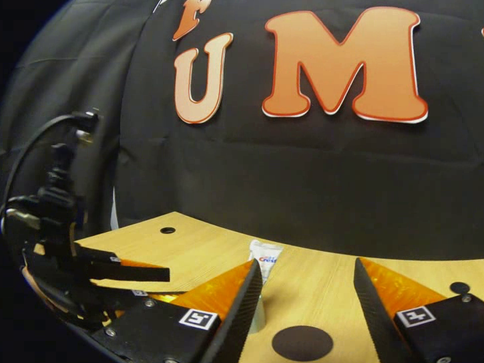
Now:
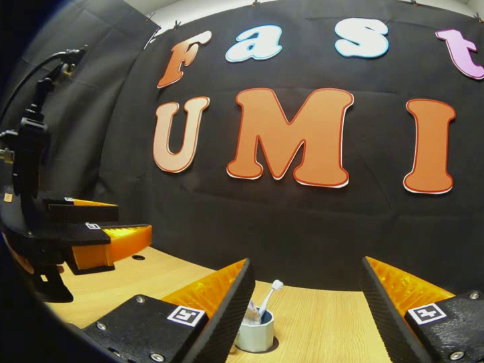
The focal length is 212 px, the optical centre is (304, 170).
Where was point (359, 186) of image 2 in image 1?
[439, 123]
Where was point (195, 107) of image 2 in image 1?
[216, 46]
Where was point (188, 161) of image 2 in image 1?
[214, 106]
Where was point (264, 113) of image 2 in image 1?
[304, 36]
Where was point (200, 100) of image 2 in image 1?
[222, 38]
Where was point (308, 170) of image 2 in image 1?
[372, 100]
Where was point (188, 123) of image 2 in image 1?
[210, 65]
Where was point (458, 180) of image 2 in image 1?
out of view
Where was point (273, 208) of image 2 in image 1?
[328, 154]
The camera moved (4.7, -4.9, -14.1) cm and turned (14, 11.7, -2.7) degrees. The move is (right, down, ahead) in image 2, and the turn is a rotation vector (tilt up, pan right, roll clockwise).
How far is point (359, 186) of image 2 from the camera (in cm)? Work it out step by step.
Same point in image 1: (439, 123)
Lens distortion: too large to triangulate
Depth by eye: about 54.0 cm
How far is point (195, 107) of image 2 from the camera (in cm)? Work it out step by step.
Same point in image 1: (216, 46)
Lens distortion: too large to triangulate
Depth by eye: about 66.8 cm
